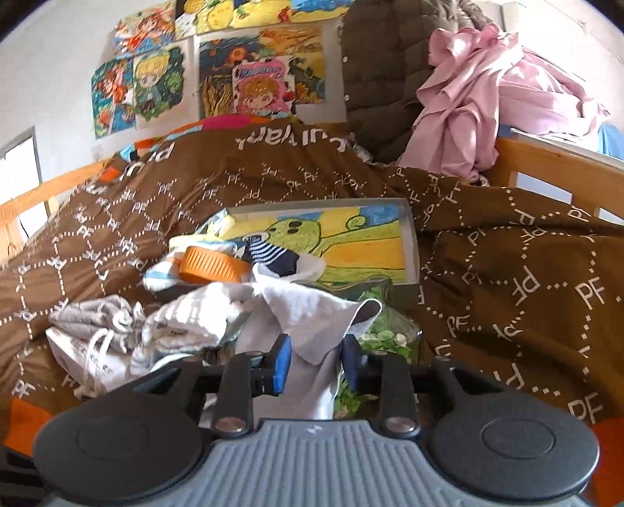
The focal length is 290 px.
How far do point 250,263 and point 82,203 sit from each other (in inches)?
25.53

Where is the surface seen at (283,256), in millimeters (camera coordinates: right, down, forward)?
(-40, -18, 351)

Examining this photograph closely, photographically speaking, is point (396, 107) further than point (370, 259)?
Yes

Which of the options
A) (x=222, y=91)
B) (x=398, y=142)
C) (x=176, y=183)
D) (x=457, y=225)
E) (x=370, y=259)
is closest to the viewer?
(x=457, y=225)

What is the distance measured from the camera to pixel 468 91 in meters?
0.414

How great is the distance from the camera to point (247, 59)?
0.933 meters

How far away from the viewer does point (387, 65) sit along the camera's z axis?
655 millimetres

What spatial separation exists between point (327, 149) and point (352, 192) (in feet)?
0.502

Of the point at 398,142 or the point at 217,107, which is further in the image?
the point at 217,107

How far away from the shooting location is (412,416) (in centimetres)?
5.7

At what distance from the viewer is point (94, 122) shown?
0.936 metres

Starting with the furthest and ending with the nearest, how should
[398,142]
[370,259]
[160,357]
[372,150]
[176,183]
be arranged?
[372,150]
[398,142]
[176,183]
[370,259]
[160,357]

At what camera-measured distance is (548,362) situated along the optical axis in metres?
0.154

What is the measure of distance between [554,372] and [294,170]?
607 mm

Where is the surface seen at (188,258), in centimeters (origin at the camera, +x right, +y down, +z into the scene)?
(-15.8, -1.6, 33.4)

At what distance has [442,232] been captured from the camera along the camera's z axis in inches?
14.01

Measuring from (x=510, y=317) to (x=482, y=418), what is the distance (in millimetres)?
222

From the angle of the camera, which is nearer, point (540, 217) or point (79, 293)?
point (540, 217)

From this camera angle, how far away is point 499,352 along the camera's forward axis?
0.668 ft

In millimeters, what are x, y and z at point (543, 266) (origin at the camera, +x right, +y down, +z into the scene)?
(215, -4, 213)

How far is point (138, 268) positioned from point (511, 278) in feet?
1.777

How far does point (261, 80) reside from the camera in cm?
98.4

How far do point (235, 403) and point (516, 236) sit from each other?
0.309 m
